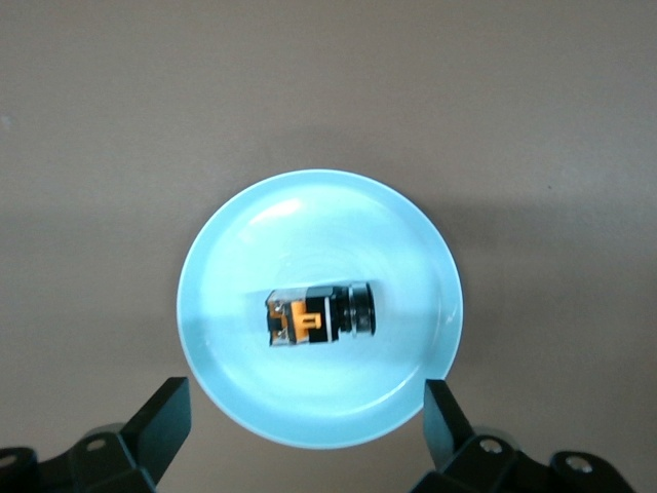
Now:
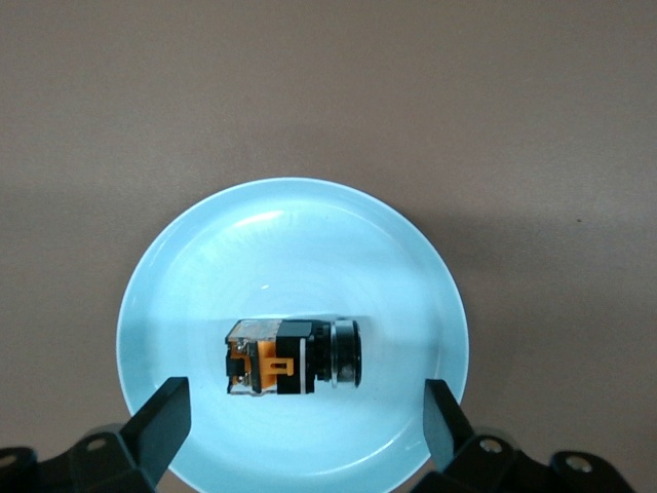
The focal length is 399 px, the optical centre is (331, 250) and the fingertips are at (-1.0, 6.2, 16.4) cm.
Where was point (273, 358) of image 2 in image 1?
[304, 315]
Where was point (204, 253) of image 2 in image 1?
[241, 237]
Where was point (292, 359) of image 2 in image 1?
[319, 314]
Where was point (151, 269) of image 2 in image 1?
[200, 253]
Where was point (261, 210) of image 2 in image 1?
[284, 198]
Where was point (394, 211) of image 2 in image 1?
[395, 191]
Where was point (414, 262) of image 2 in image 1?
[414, 234]
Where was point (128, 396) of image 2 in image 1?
[190, 356]
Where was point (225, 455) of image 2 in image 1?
[270, 401]
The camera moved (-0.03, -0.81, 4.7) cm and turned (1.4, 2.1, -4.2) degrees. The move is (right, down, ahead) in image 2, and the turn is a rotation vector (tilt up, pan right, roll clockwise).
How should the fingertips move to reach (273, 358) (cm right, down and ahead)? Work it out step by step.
Same point in image 1: (304, 315)
Lens distortion: small
Corrected for the turn = (304, 315) rotated by (-1.4, -2.1, 4.2) degrees = (284, 323)
Shift in y = 323 - 358 = -35 px
Pixels from centre = 323 - 250 = 73 px
Depth = (focal length · move down - pixels from centre · move ahead) / shift = (399 · (-0.81) - 73 · 4.7) / (-35) = (-323.19 - 343.1) / (-35) = -666.29 / (-35) = 19.0 cm
Right of the camera = (x - centre x) · depth / focal length = (273 - 331) · 19.0 / 399 = -2.8 cm
Down from the camera = (y - centre y) · depth / focal length = (358 - 250) · 19.0 / 399 = 5.1 cm
From the fingertips = (right, down, depth) - fingertips = (-2.8, 5.1, 19.0) - (-1.0, 6.2, 16.4) = (-1.8, -1.1, 2.6) cm
If I closed now, would that point be between the fingertips? no
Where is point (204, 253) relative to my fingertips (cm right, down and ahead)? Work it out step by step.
Same point in image 1: (241, 237)
Lens distortion: small
Corrected for the turn = (241, 237) rotated by (-1.4, -2.1, 4.2) degrees = (226, 240)
Shift in x = 226 - 204 = 22 px
Pixels from centre = 226 - 331 = -105 px
Depth = (focal length · move right - pixels from centre · move ahead) / shift = (399 · (-0.03) - (-105) · 4.7) / 22 = (-11.97 - (-493.5)) / 22 = 481.53 / 22 = 21.9 cm
Right of the camera = (x - centre x) · depth / focal length = (204 - 331) · 21.9 / 399 = -7.0 cm
Down from the camera = (y - centre y) · depth / focal length = (253 - 250) · 21.9 / 399 = 0.2 cm
From the fingertips = (right, down, depth) - fingertips = (-7.0, 0.2, 21.9) - (-1.0, 6.2, 16.4) = (-6.0, -6.0, 5.5) cm
If I closed now, would that point be between the fingertips? no
